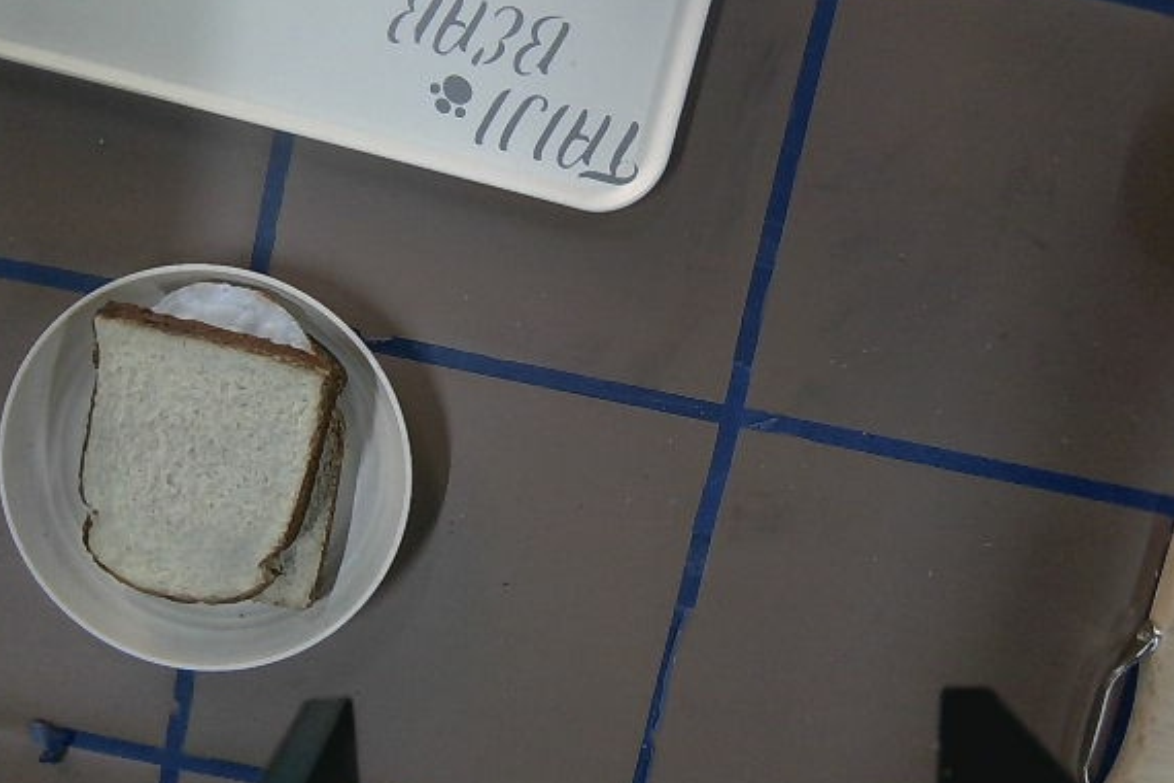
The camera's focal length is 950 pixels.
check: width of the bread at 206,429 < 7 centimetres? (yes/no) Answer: no
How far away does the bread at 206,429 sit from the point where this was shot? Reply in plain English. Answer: Close to 44.0 centimetres.
